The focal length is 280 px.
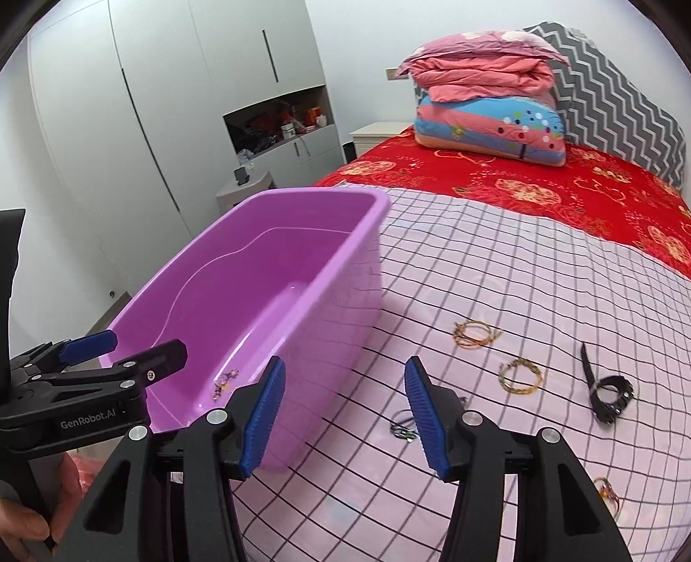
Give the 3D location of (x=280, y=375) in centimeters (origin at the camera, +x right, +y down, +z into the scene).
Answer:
(-2.8, 4.0, 11.1)

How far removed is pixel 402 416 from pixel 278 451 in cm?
15.4

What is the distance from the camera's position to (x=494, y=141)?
840 mm

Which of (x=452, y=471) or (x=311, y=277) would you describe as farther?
(x=311, y=277)

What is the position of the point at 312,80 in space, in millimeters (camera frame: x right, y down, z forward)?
(-264, -1633, 1811)

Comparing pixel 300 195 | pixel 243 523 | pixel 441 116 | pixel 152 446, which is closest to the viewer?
pixel 152 446

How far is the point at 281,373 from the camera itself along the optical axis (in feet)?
0.366

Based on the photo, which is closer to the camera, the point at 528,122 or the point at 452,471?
the point at 452,471

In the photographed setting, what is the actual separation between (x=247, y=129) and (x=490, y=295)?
212.5cm

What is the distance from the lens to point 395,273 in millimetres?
494

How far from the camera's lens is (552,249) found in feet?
1.557

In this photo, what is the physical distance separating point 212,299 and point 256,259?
10.5cm

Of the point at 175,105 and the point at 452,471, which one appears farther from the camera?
the point at 175,105

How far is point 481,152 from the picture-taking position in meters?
0.928

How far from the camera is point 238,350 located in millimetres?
428

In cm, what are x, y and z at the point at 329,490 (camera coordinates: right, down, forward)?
(-1.8, 23.6, 24.9)

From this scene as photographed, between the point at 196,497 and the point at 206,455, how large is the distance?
0.049 ft

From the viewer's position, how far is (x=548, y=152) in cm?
74.0

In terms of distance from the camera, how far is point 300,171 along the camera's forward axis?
2.056m

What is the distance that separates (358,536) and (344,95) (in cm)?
253.4

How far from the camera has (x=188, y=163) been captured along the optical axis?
133.1 cm

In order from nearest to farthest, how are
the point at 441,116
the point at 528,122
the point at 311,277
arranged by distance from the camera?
the point at 311,277, the point at 528,122, the point at 441,116

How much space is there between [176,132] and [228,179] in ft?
1.589
